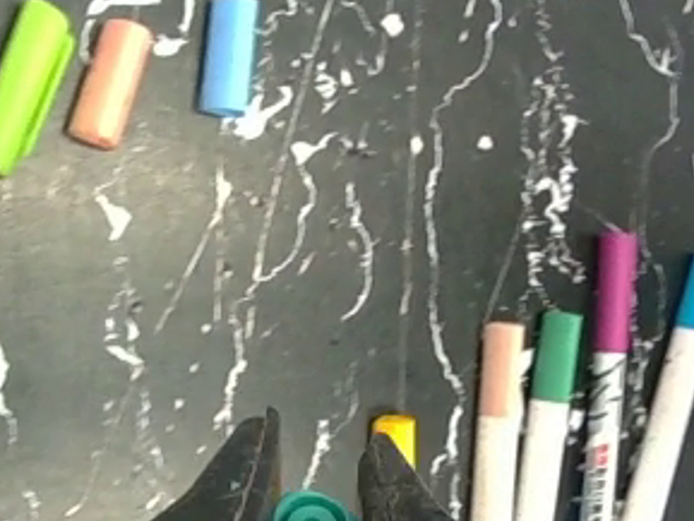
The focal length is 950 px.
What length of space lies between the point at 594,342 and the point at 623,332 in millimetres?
10

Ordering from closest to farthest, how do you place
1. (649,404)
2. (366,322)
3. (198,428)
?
(198,428)
(366,322)
(649,404)

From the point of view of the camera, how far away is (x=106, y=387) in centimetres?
24.3

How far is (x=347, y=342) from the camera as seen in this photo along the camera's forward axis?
28.1cm

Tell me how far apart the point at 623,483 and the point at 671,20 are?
16.9cm

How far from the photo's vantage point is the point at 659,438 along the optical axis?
1.127 feet

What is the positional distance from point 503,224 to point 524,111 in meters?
0.037

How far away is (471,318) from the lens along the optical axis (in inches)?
12.00

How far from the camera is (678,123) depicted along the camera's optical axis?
351mm

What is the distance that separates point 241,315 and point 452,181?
0.082 metres

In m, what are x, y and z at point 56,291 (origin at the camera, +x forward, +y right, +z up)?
(0.236, -0.073, -0.008)

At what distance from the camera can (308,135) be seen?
10.68 inches

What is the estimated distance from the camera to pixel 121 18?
24.2 cm

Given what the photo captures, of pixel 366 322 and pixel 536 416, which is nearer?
pixel 366 322

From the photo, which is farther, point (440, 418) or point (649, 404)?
point (649, 404)

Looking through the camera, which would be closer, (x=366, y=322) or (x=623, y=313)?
(x=366, y=322)

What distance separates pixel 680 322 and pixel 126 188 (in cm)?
21.3

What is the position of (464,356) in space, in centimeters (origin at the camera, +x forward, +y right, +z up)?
(30.4, 3.8, -3.1)

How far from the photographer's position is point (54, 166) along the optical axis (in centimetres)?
23.5

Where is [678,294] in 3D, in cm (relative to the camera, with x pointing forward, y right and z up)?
(35.5, 12.4, -1.3)

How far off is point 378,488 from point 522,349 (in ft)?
0.659

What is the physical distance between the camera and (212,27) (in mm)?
251

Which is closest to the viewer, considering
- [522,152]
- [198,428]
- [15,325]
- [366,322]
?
[15,325]
